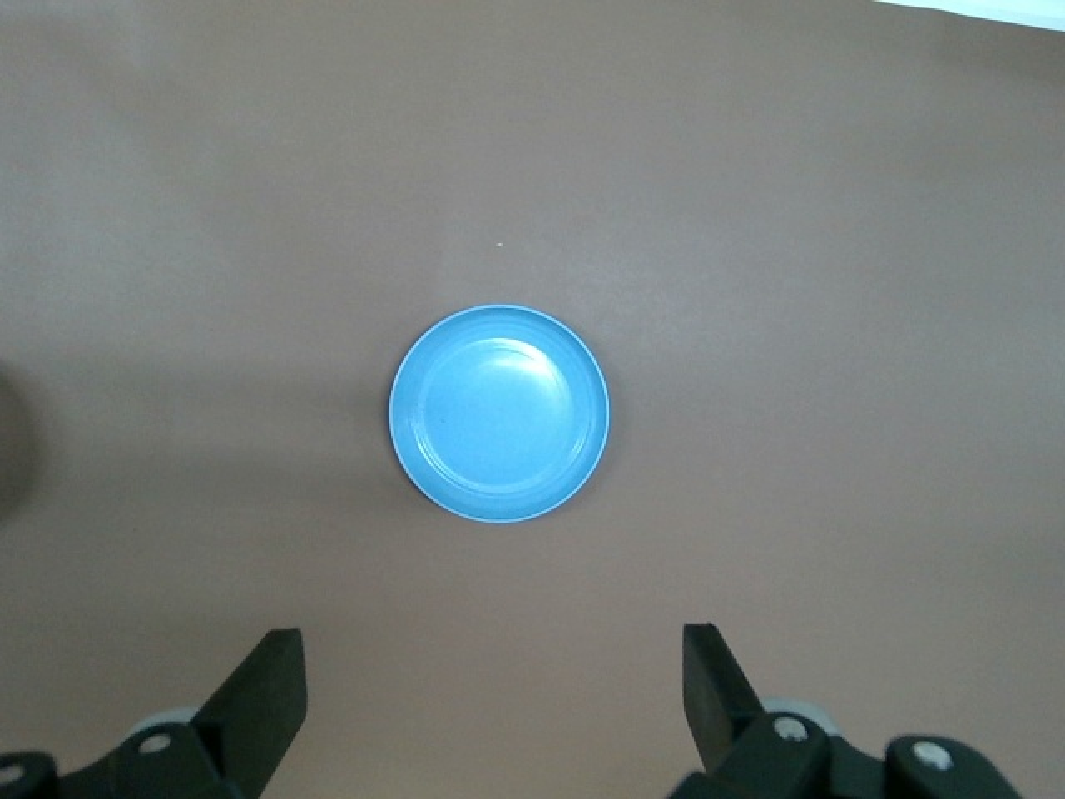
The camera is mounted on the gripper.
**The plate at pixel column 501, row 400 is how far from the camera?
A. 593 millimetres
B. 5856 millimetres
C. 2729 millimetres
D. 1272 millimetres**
A

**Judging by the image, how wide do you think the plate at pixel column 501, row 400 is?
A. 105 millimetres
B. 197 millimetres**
B

